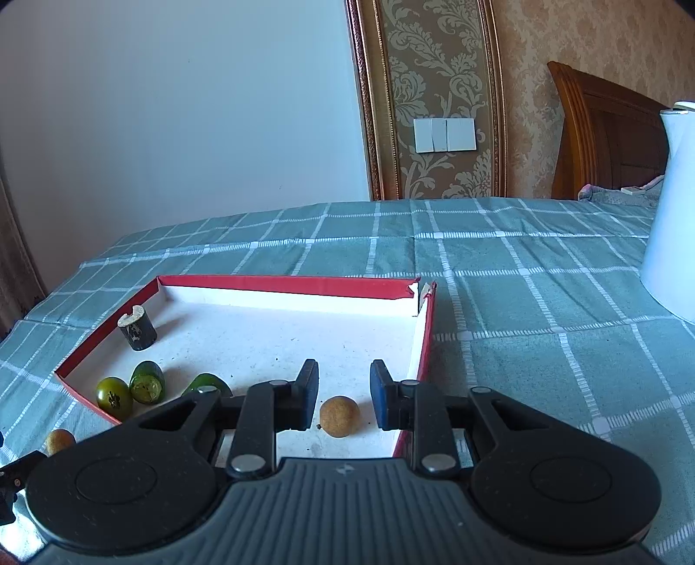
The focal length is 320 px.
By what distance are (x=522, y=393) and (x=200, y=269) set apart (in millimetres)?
424

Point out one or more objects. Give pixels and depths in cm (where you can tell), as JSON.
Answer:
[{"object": "wooden headboard", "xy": [608, 131]}, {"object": "white floor", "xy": [269, 339], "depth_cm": 28.3}, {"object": "white kettle", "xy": [671, 209]}, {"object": "brown round fruit", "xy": [340, 415], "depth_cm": 18.1}]

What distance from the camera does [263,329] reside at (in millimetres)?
295

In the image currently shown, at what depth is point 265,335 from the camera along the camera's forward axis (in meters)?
0.29

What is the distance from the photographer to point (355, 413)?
0.19 meters

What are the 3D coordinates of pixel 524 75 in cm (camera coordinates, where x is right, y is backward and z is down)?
(54.2, -71.0, -64.6)

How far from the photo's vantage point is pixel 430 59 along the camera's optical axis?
63.8cm

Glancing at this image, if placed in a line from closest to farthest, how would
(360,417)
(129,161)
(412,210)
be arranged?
(360,417) → (412,210) → (129,161)

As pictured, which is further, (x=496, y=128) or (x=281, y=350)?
(x=496, y=128)

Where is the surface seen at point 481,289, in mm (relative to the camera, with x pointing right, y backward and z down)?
(140, -312, -1)

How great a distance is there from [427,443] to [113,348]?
35.5cm

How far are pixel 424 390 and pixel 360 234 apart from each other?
0.39m

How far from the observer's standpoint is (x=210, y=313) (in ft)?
1.08

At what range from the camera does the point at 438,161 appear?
77.5 cm

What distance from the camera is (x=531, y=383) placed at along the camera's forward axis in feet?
0.67

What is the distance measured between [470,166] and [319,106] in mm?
427

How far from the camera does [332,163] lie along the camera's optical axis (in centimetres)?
80.5
